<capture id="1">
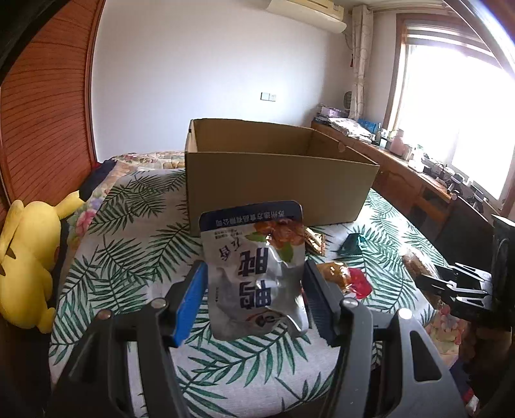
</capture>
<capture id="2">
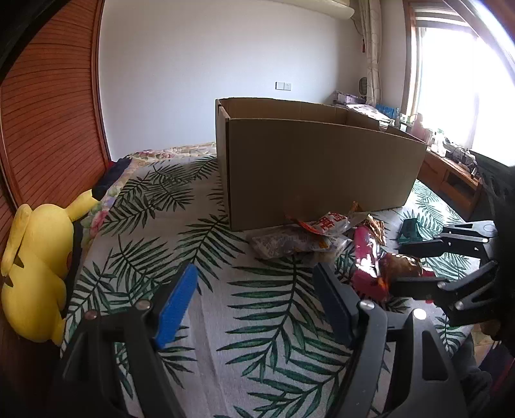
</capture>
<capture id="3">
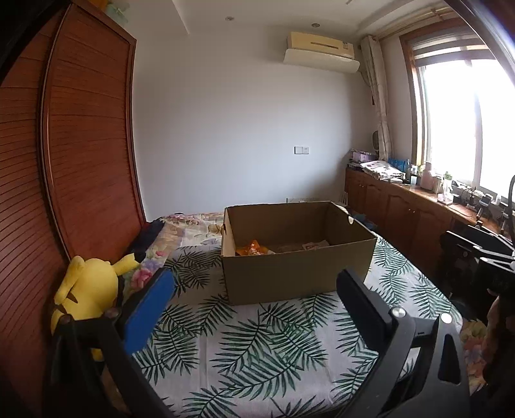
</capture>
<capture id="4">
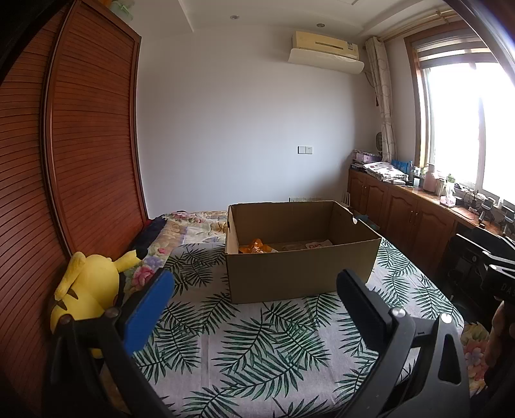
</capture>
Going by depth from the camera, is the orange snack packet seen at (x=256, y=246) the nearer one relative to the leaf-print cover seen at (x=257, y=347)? No
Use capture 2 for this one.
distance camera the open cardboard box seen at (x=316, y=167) Approximately 19.1 cm
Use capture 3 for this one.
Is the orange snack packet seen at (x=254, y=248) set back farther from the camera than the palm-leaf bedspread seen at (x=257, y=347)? Yes
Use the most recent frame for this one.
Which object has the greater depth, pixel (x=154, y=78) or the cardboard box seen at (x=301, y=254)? Pixel (x=154, y=78)
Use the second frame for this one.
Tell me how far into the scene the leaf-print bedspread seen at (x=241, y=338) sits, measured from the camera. Approximately 12.7 cm
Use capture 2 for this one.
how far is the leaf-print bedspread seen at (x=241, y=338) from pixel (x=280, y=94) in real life Approximately 217.4 cm
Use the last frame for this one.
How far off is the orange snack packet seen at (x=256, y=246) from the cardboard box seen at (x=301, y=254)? Approximately 22.0 cm
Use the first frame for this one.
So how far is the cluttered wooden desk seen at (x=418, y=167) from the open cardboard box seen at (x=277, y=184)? Approximately 146.5 cm
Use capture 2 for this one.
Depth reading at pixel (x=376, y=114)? Approximately 144.7 cm
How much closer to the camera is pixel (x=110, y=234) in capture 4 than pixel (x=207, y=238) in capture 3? 34.1 cm
